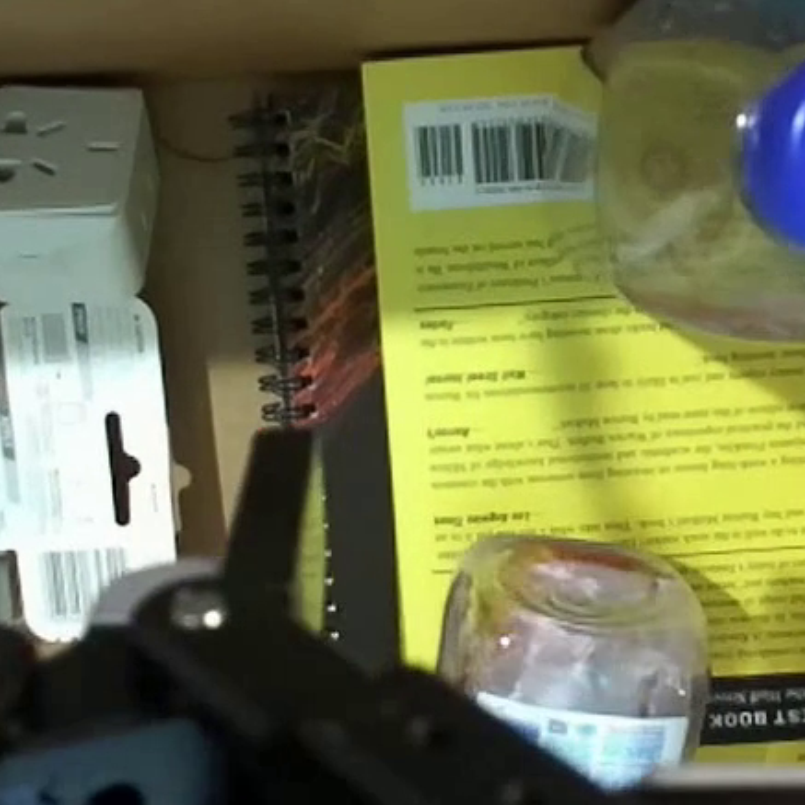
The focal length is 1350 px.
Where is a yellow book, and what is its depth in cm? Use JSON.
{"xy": [586, 426], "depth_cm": 36.7}
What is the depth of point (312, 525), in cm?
13.8
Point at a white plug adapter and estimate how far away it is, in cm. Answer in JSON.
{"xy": [45, 218], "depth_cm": 34.2}
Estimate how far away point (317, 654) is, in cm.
10.9
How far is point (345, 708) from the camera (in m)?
0.095
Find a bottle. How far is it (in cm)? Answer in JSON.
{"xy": [791, 116], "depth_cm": 18.0}
